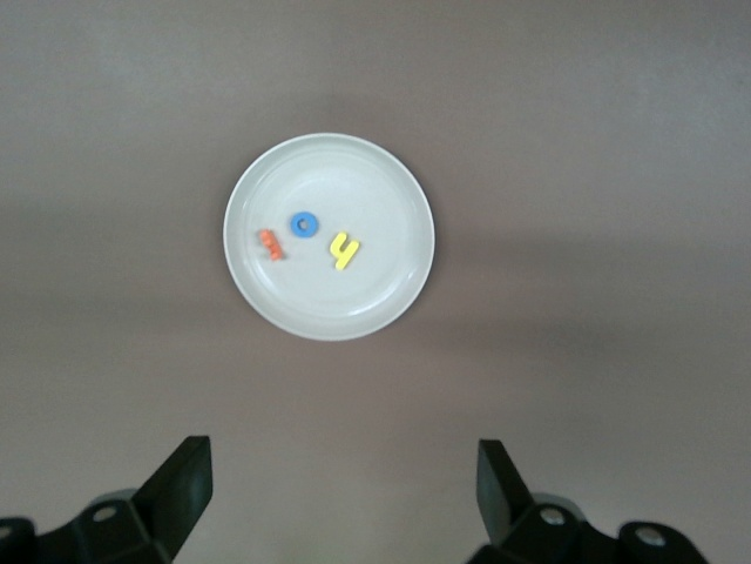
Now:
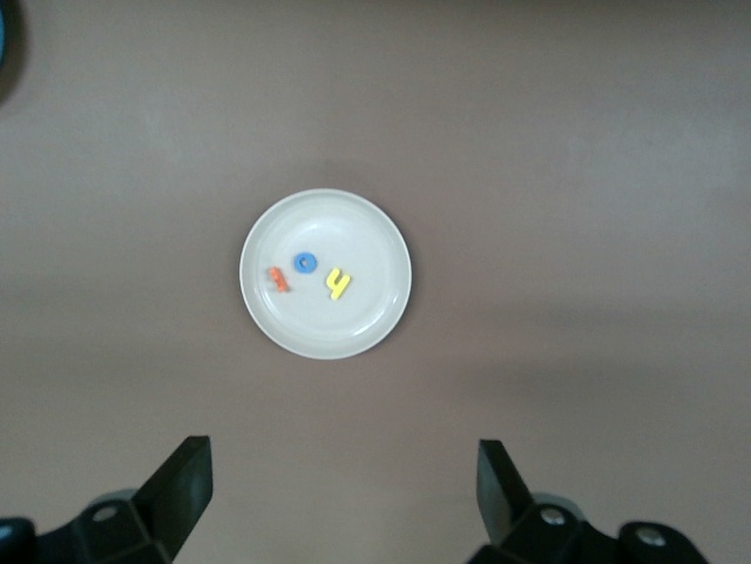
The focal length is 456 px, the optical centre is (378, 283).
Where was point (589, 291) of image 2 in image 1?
[642, 266]
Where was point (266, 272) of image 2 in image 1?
[257, 235]
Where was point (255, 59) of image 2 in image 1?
out of view
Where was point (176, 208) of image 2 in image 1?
[142, 153]
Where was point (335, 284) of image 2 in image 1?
[340, 252]
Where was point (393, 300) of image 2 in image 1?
[410, 273]
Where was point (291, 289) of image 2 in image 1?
[287, 257]
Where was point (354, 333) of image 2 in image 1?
[363, 309]
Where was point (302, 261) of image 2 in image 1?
[300, 222]
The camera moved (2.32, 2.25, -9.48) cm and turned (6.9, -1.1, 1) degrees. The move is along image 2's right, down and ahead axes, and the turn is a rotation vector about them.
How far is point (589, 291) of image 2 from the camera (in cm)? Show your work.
In image 1: (642, 266)
Lens distortion: small
With the camera's turn undone = (642, 266) rotated by (-6.9, 1.1, -1) degrees = (655, 316)
Disparity in x = 655 - 589 = 66 px
Pixels from centre = 655 - 378 = 277 px
Depth = (focal length · move right - pixels from centre · move ahead) / disparity = (456 · 2.32 - 277 · (-9.48)) / 66 = (1057.92 - (-2625.96)) / 66 = 3683.88 / 66 = 55.8 cm
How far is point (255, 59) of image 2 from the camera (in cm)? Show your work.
In image 1: out of view, so can't triangulate
Estimated depth ≈ 51.0 cm
